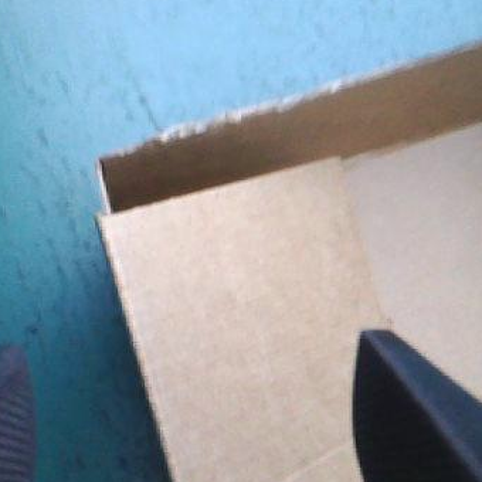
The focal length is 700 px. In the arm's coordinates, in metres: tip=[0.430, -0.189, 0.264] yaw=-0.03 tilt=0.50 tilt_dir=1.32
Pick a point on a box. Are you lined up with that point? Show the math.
Box: pixel (451, 200)
Spot straight below the gripper: (161, 353)
Error right in the image ~ 0.136 m
Error up in the image ~ 0.053 m
Image right, in the arm's axes = (cos(yaw), sin(yaw)) = (cos(-0.03), sin(-0.03)) = (1.000, -0.030)
Image up, in the arm's axes = (-sin(yaw), cos(yaw)) = (0.030, 1.000)
Move = error right * image right + error up * image up = 0.136 * (1.000, -0.030) + 0.053 * (0.030, 1.000) = (0.138, 0.049) m
New position = tip + move = (0.430, -0.189) + (0.138, 0.049) = (0.568, -0.140) m
Length of the move = sqrt(0.138**2 + 0.049**2) = 0.146 m
Lined up (within 0.02 m)? 0.146 >= 0.02, so no
